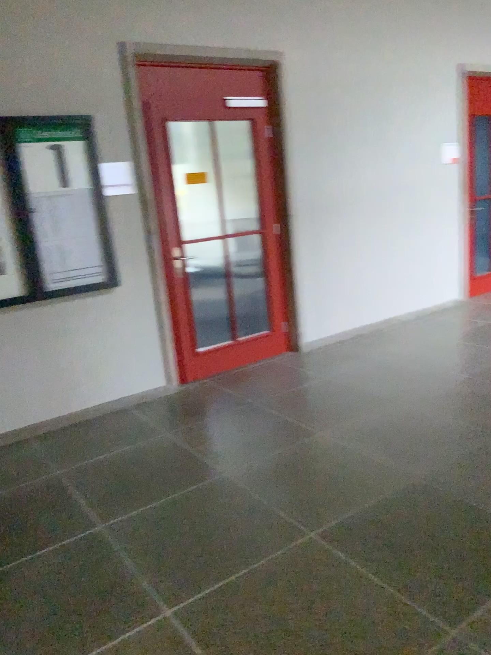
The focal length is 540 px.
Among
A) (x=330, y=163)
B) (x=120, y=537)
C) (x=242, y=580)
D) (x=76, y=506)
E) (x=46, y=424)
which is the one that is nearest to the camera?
(x=242, y=580)

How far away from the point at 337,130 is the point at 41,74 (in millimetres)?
2563

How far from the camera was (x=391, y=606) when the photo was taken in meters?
1.87

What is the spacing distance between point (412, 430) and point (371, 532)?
100cm

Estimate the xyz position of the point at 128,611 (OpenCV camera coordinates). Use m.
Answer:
(-0.42, 1.05, 1.96)

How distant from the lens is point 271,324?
4805 millimetres

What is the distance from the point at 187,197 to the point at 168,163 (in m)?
0.29

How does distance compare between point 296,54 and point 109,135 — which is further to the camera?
point 296,54

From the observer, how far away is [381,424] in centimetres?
324

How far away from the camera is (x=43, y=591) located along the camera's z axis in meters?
2.11

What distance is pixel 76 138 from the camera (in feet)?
11.7

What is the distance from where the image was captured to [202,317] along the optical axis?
4559 mm

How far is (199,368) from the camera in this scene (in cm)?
445

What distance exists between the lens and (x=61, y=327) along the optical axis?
3.68 m

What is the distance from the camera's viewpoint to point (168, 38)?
12.7 feet

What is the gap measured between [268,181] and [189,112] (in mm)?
855

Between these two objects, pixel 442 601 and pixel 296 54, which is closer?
pixel 442 601

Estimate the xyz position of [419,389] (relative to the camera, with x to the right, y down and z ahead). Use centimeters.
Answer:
(119, 47, 370)

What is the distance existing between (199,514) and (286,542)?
0.46 metres

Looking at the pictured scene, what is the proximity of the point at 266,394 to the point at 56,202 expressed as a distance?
1.93m

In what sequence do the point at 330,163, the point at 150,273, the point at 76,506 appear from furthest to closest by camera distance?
the point at 330,163 > the point at 150,273 > the point at 76,506

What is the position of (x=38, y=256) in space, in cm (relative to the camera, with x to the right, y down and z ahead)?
(-133, -42, 351)

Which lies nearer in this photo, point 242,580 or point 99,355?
point 242,580
